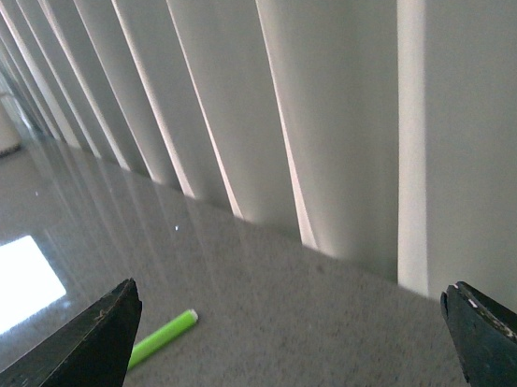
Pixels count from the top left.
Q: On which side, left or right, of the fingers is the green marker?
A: Relative to my fingers, the green marker is on my left.
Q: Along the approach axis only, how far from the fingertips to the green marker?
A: In the pointing direction, the distance still to close between the jaws and the green marker is 22 cm.
